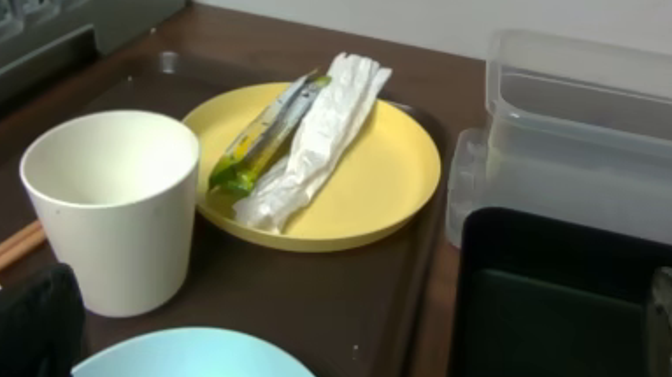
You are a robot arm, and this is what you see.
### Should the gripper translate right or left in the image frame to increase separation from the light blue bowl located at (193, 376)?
right

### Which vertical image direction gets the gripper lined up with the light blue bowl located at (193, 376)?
down

